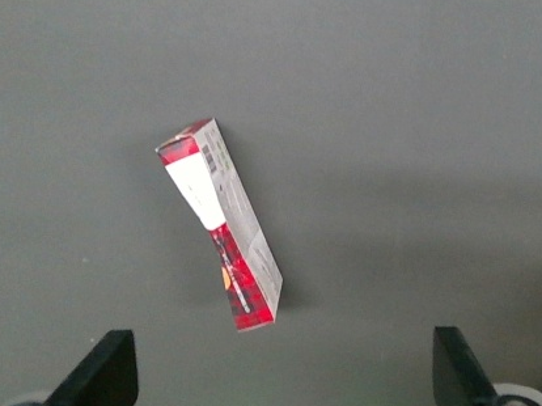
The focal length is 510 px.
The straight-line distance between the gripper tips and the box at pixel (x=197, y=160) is 14 in.
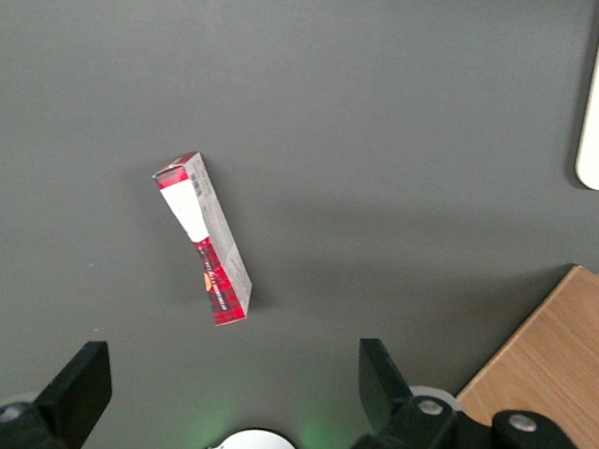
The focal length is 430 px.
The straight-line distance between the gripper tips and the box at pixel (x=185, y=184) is 14 in.
